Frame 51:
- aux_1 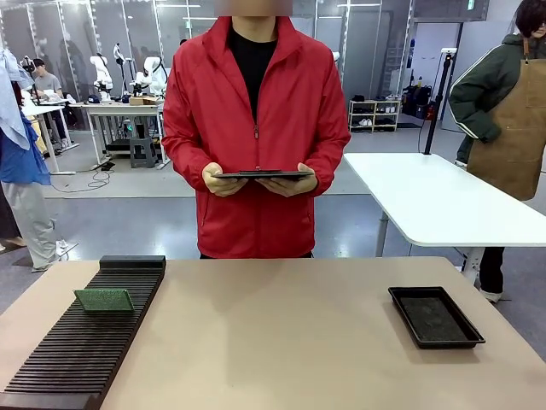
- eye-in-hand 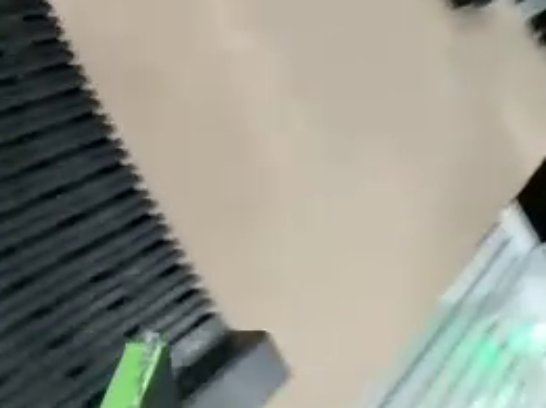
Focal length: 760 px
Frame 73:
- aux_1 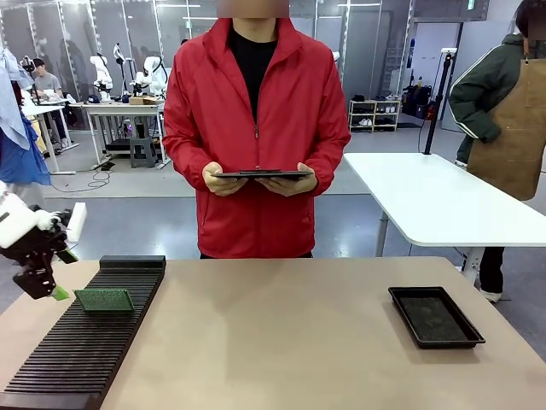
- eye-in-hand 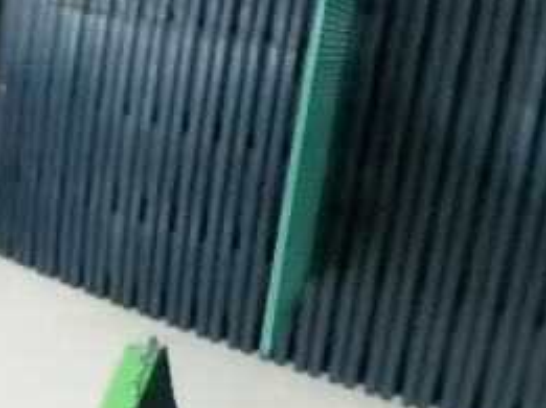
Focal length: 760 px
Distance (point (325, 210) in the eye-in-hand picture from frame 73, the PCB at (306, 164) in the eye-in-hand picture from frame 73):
2.0 inches
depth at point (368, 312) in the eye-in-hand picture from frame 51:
21.7 inches
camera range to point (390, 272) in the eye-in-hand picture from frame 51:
23.3 inches
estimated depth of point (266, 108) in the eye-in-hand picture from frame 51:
22.0 inches
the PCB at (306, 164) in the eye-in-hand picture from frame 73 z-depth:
9.8 inches
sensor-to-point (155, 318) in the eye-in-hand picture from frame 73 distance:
13.6 inches
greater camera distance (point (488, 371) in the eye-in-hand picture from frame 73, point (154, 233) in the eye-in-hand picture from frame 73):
point (154, 233) in the eye-in-hand picture from frame 73
